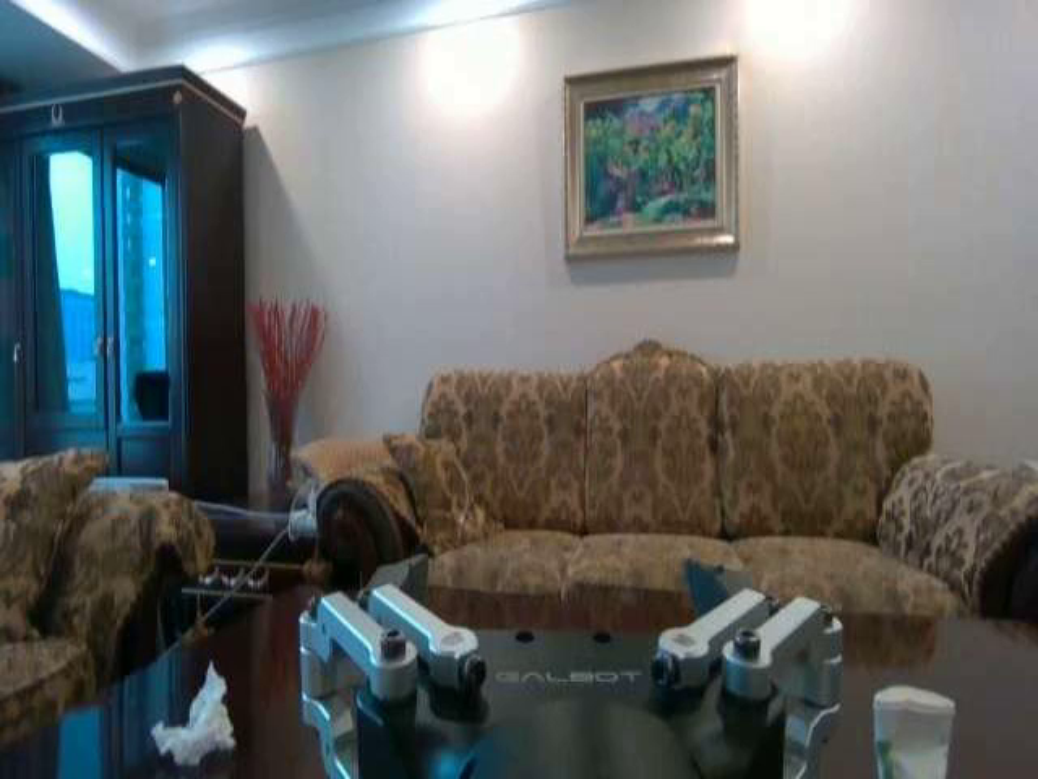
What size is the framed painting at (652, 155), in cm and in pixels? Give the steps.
True size ≈ 75.9 cm
Opposite edges: (566, 157), (737, 155)
Size in pixels = √((737 − 566)² + (157 − 155)²) = 171 px
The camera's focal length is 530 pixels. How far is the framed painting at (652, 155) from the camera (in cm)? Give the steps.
Distance = focal length × true size ÷ size in pixels = 530 × 75.9 ÷ 171 = 235.2 cm
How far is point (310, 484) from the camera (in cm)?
222.2
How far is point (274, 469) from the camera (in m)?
2.611
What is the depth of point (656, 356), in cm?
223.7
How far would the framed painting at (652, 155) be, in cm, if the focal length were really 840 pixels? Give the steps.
Distance = focal length × true size ÷ size in pixels = 840 × 75.9 ÷ 171 = 372.8 cm
